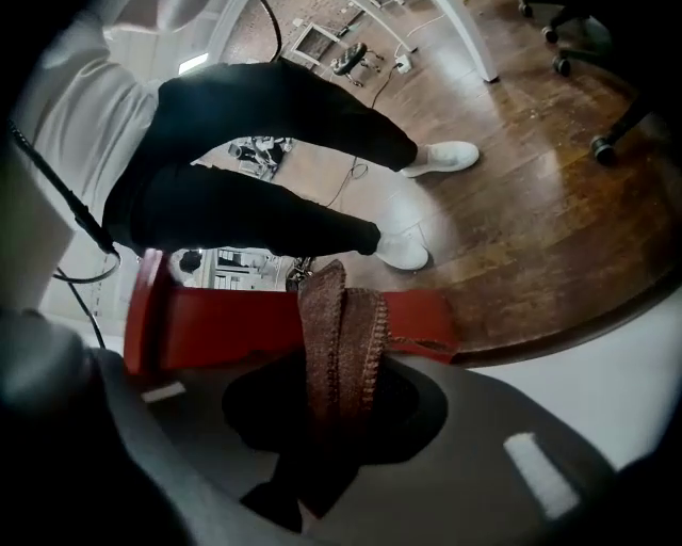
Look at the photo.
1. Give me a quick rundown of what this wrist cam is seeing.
It's a wide, dark-edged view with a strip of brownish textured fabric draped over a red piece in front of the gripper. Someone in a light top, dark trousers and white shoes is standing on a floor that's partly brown wood-look. There are cables, white furniture legs and black chair casters in the background.
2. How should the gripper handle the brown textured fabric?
Pinch it gently through its folded layers and lift slowly so it doesn't snag or slip.
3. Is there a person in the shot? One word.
Yes
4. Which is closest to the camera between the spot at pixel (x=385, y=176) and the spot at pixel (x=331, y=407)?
The spot at pixel (x=331, y=407), I think.
